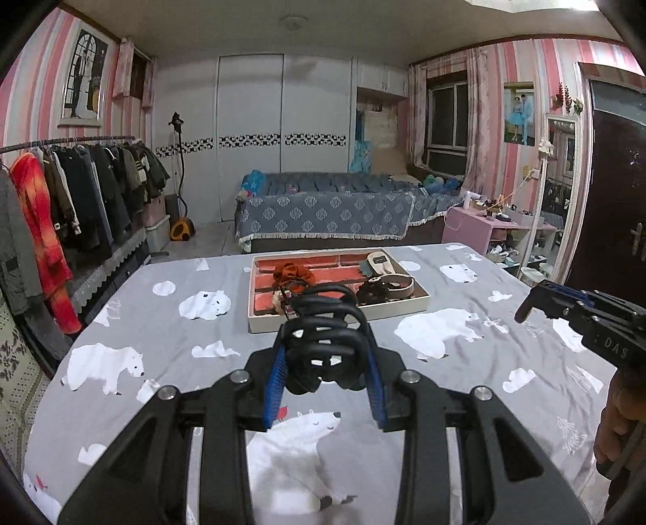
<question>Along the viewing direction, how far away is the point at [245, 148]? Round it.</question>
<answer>Relative to the camera, the point at [245, 148] sits at a depth of 3.1 m.</answer>
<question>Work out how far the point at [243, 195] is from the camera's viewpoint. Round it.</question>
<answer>From the lens, the point at [243, 195] is about 2.4 m away.</answer>
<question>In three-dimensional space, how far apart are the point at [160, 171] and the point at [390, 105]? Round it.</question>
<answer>The 3D distance between the point at [160, 171] and the point at [390, 105] comes to 3.5 m.</answer>
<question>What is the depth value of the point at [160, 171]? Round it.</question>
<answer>From the viewpoint of this photo, the point at [160, 171] is 2.0 m away.</answer>
